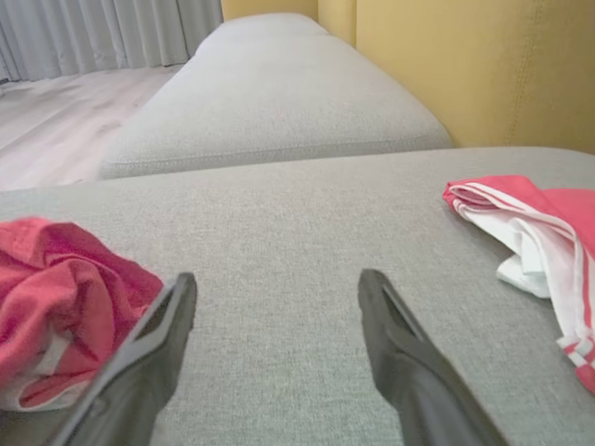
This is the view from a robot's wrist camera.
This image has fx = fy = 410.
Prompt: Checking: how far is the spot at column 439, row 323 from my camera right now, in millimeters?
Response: About 212 mm

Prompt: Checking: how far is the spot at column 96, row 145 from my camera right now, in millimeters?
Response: About 1756 mm

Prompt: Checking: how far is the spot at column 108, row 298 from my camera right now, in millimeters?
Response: About 176 mm

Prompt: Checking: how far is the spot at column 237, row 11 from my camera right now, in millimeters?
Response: About 2658 mm

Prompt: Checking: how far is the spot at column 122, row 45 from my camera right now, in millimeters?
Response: About 3467 mm

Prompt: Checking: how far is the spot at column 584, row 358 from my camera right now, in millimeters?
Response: About 168 mm

